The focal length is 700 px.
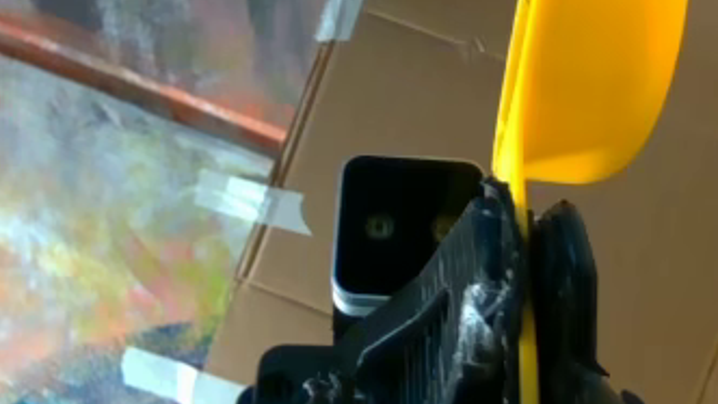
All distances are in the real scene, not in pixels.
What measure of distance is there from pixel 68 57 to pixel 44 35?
0.140 feet

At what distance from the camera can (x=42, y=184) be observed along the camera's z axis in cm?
94.8

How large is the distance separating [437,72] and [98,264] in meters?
0.499

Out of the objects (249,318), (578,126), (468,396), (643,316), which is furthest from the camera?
(249,318)

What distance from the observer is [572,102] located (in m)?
0.114

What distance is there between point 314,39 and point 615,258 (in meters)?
0.468

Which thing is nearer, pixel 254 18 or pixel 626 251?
pixel 626 251

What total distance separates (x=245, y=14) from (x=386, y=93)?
21.0 cm

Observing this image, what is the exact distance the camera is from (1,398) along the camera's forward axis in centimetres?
96.3

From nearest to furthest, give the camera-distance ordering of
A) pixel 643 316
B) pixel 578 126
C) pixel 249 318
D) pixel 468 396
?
pixel 468 396 < pixel 578 126 < pixel 643 316 < pixel 249 318

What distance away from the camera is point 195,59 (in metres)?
0.920

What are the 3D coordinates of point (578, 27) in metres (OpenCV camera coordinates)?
(0.036, -0.029, 0.112)

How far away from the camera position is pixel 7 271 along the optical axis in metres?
0.956

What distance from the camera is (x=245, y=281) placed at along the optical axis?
0.908 metres

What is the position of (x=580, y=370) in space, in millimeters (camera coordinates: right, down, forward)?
(27, 20, 83)

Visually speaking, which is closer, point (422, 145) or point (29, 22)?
point (422, 145)

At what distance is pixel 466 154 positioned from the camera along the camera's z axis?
87.0 cm

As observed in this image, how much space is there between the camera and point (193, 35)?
921 mm

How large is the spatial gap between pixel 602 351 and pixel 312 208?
0.403m

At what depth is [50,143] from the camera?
0.946 metres

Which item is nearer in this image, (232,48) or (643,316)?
(643,316)

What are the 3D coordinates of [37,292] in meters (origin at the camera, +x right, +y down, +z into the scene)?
(-0.409, 0.116, 0.951)

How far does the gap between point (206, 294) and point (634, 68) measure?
0.851 meters
